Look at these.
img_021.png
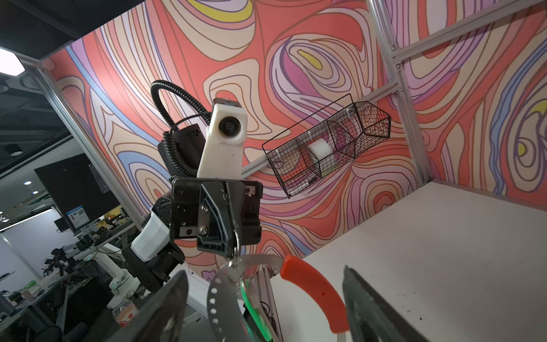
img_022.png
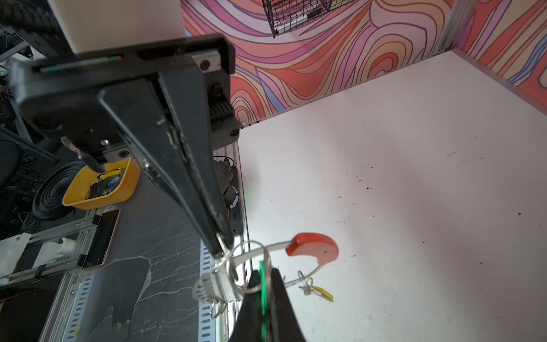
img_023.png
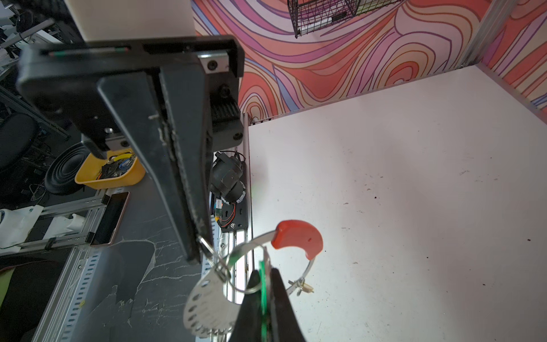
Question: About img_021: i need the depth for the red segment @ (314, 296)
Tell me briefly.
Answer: Depth: 13.4 centimetres.

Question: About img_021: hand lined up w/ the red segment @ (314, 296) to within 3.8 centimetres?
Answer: No.

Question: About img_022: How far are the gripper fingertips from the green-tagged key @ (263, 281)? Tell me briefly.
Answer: roughly 1.5 centimetres

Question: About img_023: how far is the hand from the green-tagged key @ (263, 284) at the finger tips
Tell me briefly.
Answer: roughly 1.6 centimetres

